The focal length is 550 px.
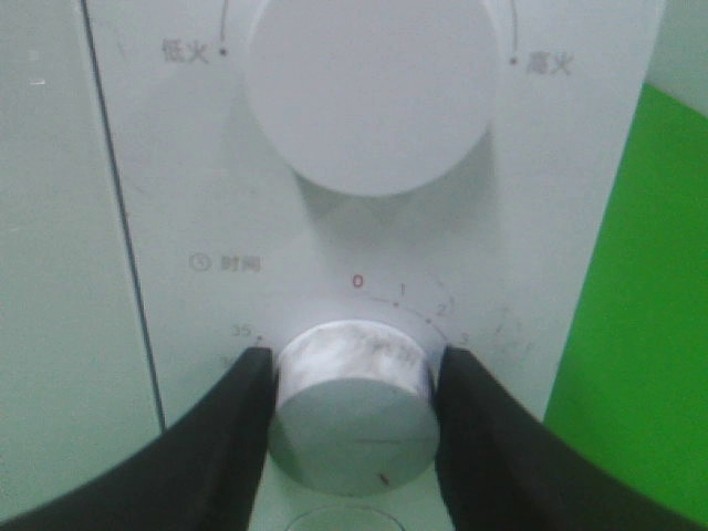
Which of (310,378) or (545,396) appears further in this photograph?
(545,396)

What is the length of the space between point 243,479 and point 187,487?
0.024 meters

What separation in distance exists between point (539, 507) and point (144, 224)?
3.30 inches

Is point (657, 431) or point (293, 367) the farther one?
point (657, 431)

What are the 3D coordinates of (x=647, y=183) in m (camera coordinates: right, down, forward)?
(0.265, -0.056, 0.505)

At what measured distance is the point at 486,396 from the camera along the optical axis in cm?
9.9

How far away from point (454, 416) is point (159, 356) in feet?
0.218

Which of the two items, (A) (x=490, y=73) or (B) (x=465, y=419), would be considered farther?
(B) (x=465, y=419)

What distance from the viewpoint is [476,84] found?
0.080m

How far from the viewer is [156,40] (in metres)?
0.092

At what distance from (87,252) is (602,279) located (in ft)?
1.091

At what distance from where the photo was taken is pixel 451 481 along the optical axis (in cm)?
10.7

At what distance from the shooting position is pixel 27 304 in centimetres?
11.9

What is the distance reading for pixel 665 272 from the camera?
0.375 meters

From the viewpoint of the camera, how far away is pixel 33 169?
0.104 meters

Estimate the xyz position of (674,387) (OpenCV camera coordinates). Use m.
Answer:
(0.161, 0.072, 0.281)

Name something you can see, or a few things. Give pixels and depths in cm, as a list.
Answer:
- larger power knob [371, 82]: 7.9 cm

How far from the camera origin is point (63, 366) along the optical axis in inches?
5.03
